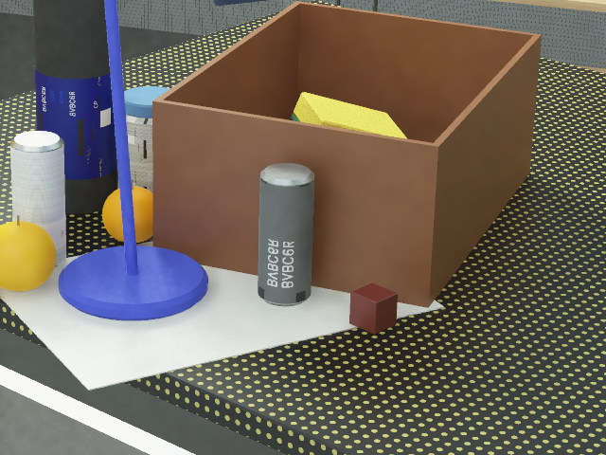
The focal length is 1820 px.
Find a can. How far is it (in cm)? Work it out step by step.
Location: (285, 234)
Endpoints: (283, 305), (287, 163)
Span in the image = √((287 − 283)² + (305 − 163)²) = 142 px
Real span ≈ 14.0 cm
Distance from the camera = focal length × real span / span in the image = 1820 × 14.0 / 142 = 179.4 cm
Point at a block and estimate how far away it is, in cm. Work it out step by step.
Location: (373, 308)
Endpoints: (372, 333), (374, 283)
Span in the image = √((374 − 372)² + (333 − 283)²) = 50 px
Real span ≈ 5.0 cm
Distance from the camera = focal length × real span / span in the image = 1820 × 5.0 / 50 = 182.0 cm
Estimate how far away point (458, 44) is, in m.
2.106
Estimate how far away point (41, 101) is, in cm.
195.8
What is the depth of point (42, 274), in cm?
178.1
